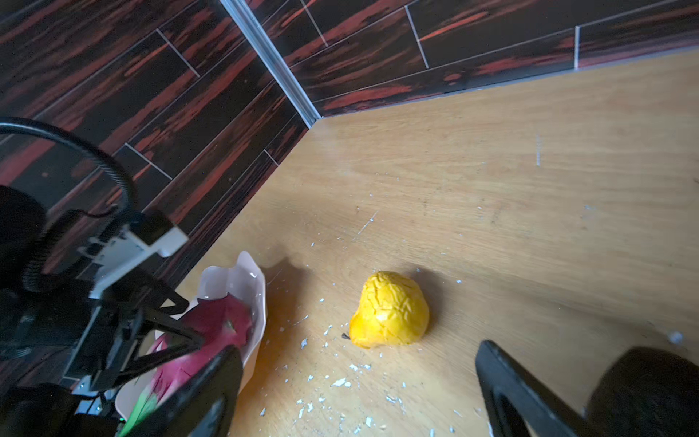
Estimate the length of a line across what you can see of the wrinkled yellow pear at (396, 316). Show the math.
True size ≈ 6.2 cm
Edges: (359, 302), (426, 328)
Size in pixels = √((426 − 359)² + (328 − 302)²) = 72 px
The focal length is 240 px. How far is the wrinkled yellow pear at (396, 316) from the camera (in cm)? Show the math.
Depth = focal length × true size ÷ size in pixels = 240 × 6.2 ÷ 72 = 20.7 cm
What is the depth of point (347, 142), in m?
0.570
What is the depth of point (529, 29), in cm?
35.0
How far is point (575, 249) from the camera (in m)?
0.214
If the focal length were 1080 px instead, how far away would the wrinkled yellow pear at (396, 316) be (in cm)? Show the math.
Depth = focal length × true size ÷ size in pixels = 1080 × 6.2 ÷ 72 = 93.0 cm
